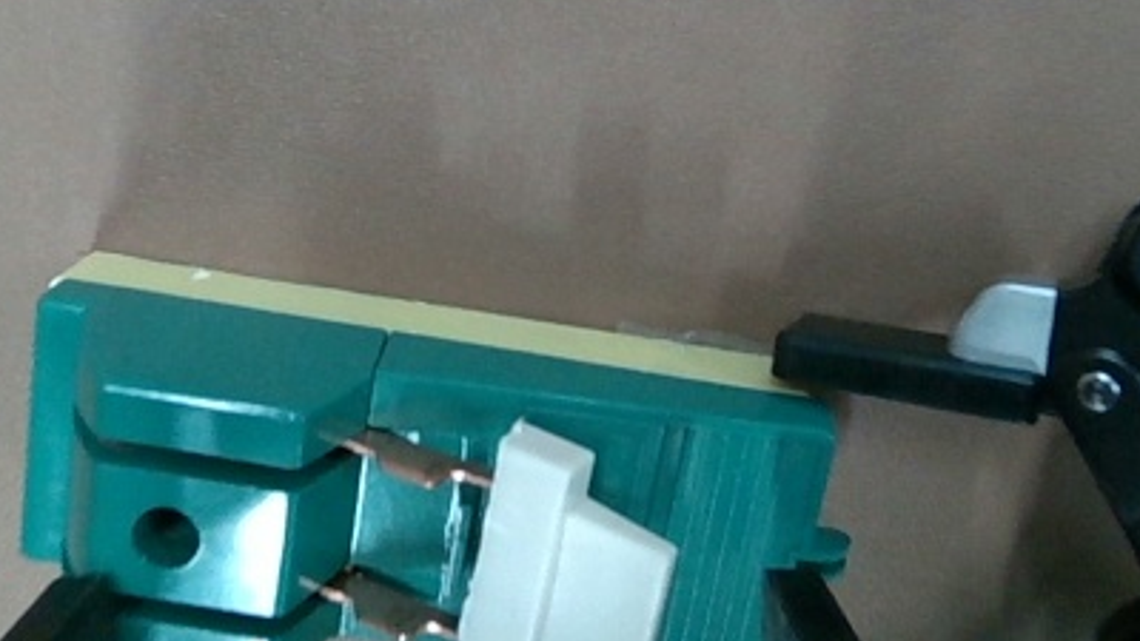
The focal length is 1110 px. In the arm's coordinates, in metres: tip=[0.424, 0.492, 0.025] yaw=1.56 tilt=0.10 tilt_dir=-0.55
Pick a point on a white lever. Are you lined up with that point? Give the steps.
White lever: pixel (548, 616)
Spot straight below the gripper: (441, 590)
Error right in the image: about 0.017 m
Error up in the image: about 0.008 m (measured in the arm's xy plane; from this camera angle, the point appears below the landing spot)
Image right, in the arm's axes = (cos(yaw), sin(yaw)) = (cos(1.56), sin(1.56)) = (0.011, 1.000)
Image up, in the arm's axes = (-sin(yaw), cos(yaw)) = (-1.000, 0.011)
Move = error right * image right + error up * image up = 0.017 * (0.011, 1.000) + 0.008 * (-1.000, 0.011) = (-0.008, 0.017) m
New position = tip + move = (0.424, 0.492) + (-0.008, 0.017) = (0.416, 0.509) m
Distance to move = sqrt((-0.008)^2 + 0.017^2) = 0.019 m
Lined up (within 0.02 m)? 0.019 < 0.02, so yes
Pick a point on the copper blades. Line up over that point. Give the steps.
Copper blades: pixel (406, 462)
Spot straight below the gripper: (441, 590)
Error right in the image: about -0.002 m
Error up in the image: about 0.026 m
Image right, in the arm's axes = (cos(yaw), sin(yaw)) = (cos(1.56), sin(1.56)) = (0.011, 1.000)
Image up, in the arm's axes = (-sin(yaw), cos(yaw)) = (-1.000, 0.011)
Move = error right * image right + error up * image up = -0.002 * (0.011, 1.000) + 0.026 * (-1.000, 0.011) = (-0.026, -0.002) m
New position = tip + move = (0.424, 0.492) + (-0.026, -0.002) = (0.398, 0.490) m
Distance to move = sqrt((-0.026)^2 + (-0.002)^2) = 0.026 m
Already lined up (within 0.02 m)? 0.026 >= 0.02, so no
